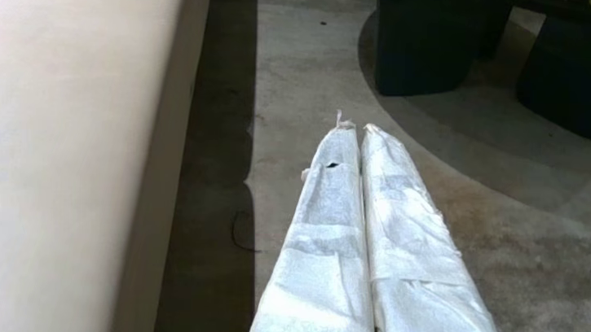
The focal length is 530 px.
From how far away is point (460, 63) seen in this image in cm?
124.9

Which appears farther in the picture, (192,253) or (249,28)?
(249,28)

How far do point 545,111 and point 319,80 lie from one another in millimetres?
560

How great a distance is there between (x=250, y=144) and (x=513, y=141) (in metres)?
0.60

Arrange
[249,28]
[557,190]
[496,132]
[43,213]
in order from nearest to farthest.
[43,213] → [557,190] → [496,132] → [249,28]

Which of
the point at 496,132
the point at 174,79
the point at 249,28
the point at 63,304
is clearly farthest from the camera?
the point at 249,28

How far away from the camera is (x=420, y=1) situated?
1070mm

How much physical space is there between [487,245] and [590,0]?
452 millimetres

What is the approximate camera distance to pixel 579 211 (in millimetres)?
1057

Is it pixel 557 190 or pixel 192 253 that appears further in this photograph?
pixel 557 190

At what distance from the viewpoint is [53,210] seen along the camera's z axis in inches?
15.48

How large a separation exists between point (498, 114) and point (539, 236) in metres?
0.38

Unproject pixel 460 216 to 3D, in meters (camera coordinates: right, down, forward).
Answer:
(0.323, 0.100, 1.015)

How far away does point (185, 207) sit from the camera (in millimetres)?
972

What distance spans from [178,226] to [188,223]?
20mm

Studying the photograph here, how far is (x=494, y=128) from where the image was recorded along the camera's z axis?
4.023 feet

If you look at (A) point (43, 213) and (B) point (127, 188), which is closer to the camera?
(A) point (43, 213)

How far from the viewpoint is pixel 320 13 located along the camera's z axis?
5.086 feet

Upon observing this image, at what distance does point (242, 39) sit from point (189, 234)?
0.66 meters

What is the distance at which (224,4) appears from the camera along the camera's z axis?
153.2cm

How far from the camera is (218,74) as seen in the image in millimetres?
1279

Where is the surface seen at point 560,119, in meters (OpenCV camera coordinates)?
(0.643, -0.114, 1.254)

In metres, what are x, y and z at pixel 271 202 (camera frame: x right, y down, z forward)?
(-0.046, 0.069, 1.003)
